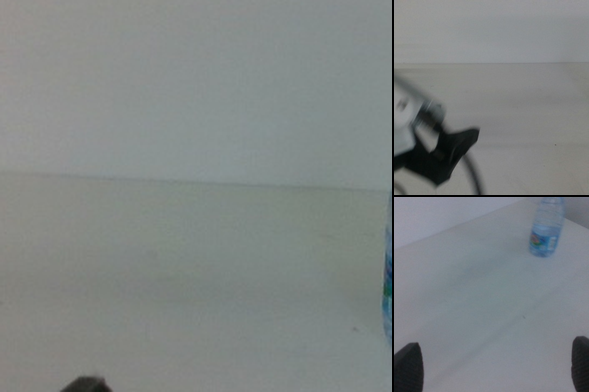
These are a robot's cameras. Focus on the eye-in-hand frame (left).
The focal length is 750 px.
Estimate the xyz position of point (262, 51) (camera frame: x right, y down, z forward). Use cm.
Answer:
(5.4, -11.6, 60.9)

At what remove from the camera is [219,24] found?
608 millimetres

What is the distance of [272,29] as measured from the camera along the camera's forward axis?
0.60 meters

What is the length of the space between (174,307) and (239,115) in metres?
0.21

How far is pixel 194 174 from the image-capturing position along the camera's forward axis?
67.0cm

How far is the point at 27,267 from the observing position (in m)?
0.55

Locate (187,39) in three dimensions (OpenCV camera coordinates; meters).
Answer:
(-0.006, -0.126, 0.619)

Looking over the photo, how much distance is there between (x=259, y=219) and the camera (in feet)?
1.98

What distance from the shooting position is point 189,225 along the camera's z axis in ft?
1.96

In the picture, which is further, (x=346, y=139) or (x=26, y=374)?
(x=346, y=139)

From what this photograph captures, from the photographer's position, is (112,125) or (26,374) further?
(112,125)

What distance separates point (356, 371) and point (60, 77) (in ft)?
1.24

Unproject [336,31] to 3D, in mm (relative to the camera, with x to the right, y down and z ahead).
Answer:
(110, -130, 589)

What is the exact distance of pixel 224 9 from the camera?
23.69 inches

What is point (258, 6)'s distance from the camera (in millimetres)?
595

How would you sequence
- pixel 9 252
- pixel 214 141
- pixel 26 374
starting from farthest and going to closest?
1. pixel 214 141
2. pixel 9 252
3. pixel 26 374

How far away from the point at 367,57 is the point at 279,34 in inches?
2.86

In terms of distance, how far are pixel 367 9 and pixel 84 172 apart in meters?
0.29

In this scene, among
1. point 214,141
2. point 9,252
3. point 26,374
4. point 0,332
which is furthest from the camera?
point 214,141

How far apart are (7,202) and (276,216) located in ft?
0.75

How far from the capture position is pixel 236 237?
1.879ft

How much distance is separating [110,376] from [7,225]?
0.768ft

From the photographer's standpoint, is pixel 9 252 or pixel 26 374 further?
pixel 9 252
